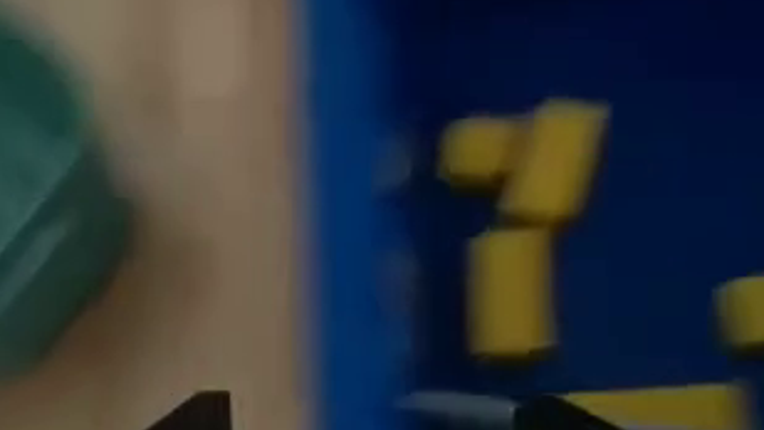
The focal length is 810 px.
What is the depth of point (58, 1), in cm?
52.5
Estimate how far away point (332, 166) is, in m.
0.239
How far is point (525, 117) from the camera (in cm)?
42.9
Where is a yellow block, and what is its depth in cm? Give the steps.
Position in the image: (542, 198)
Opposite edges: (534, 223), (575, 101)
Apparent span = √((575 − 534)² + (223 − 101)²) = 129 px
True span ≈ 6.6 cm
Depth = focal length × true span ÷ apparent span = 810 × 6.6 ÷ 129 = 41.4 cm
